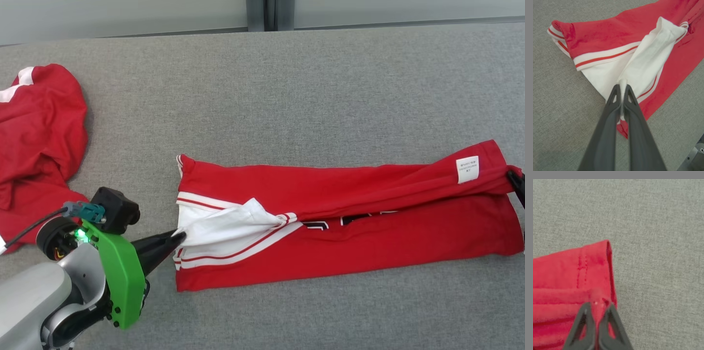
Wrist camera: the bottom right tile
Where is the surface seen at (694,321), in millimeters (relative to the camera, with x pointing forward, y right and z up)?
(172, 53, -40)

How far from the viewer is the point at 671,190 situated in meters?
0.273

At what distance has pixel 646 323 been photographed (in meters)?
0.167

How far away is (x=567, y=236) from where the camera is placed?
21.4cm

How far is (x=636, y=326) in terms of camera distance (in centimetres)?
16.5

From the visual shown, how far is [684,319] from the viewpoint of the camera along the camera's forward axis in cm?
17.2

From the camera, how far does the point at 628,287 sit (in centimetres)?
18.5

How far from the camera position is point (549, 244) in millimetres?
206

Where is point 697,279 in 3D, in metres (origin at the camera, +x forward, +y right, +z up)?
(0.196, 0.061, -0.012)

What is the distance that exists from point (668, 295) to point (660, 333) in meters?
0.031

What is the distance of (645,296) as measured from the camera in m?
0.181

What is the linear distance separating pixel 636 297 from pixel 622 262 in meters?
0.034

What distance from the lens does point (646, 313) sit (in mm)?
172

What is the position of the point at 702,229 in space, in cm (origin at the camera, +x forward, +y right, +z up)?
(23.4, 7.6, 3.1)
